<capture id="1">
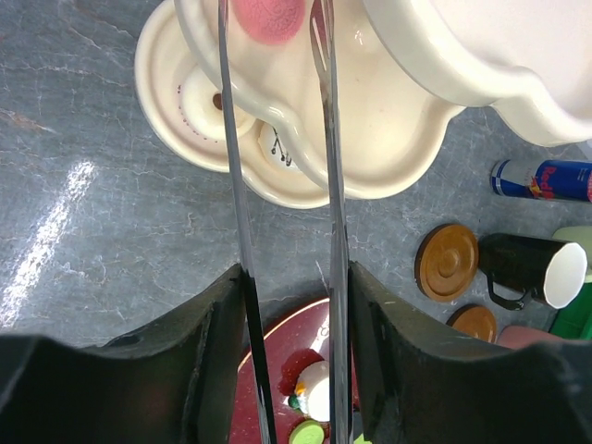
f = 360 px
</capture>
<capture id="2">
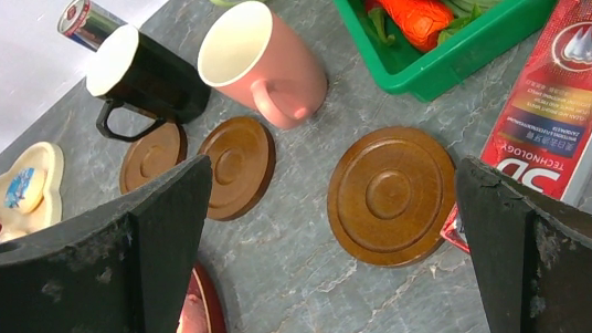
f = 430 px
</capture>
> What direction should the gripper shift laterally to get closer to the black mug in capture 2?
Left
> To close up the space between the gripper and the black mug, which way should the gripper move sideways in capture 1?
Right
